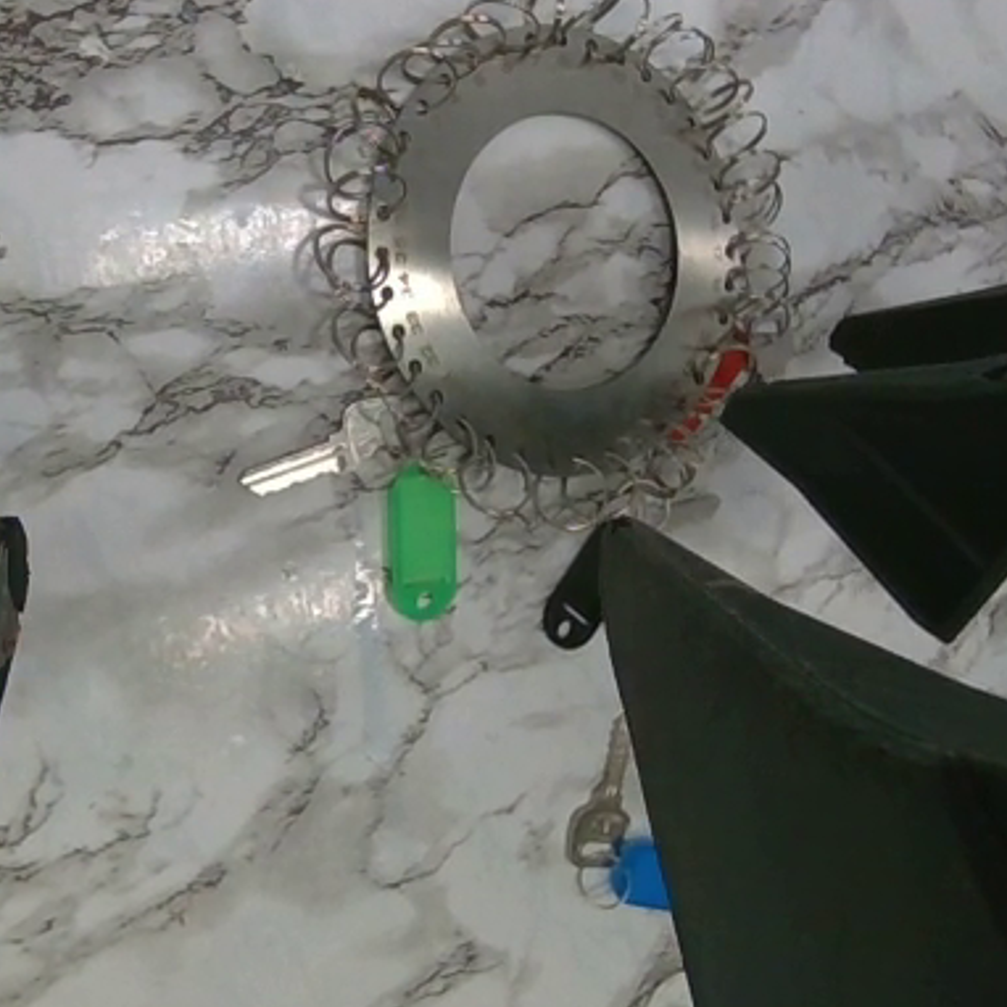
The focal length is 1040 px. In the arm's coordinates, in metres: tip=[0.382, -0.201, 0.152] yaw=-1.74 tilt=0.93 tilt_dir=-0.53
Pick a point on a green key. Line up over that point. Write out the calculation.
Green key: at (417, 502)
Where the gripper would land: (108, 477)
Gap right in the image ≈ 0.090 m
Gap up in the image ≈ -0.010 m
Image right, in the arm's axes = (cos(yaw), sin(yaw)) = (cos(-1.74), sin(-1.74)) = (-0.168, -0.986)
Image up, in the arm's axes = (-sin(yaw), cos(yaw)) = (0.986, -0.168)
Move = gap right · image right + gap up · image up = 0.090 · (-0.168, -0.986) + (-0.010) · (0.986, -0.168) = (-0.025, -0.087) m
Goal = tip + move = (0.382, -0.201) + (-0.025, -0.087) = (0.357, -0.288) m
Length of the move = √((-0.025)² + (-0.087)²) = 0.091 m
Already lined up (within 0.02 m)? 0.091 ≥ 0.02, so no
